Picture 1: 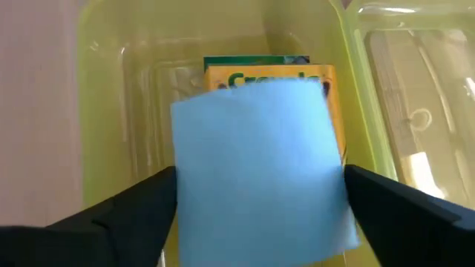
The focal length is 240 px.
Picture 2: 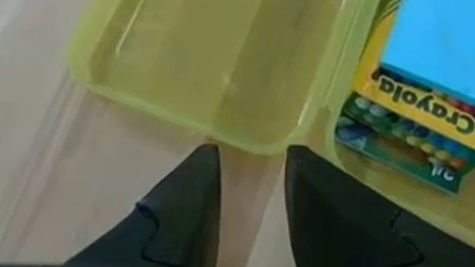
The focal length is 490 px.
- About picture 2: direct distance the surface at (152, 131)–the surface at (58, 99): 2.2 inches.
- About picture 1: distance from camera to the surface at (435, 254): 2.5 inches.
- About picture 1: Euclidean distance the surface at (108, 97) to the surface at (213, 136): 3.5 inches.
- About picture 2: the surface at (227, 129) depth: 10.8 inches.
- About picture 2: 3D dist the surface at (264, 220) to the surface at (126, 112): 3.7 inches.
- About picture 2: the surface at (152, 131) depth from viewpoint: 10.7 inches.
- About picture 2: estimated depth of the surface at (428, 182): 10.5 inches.
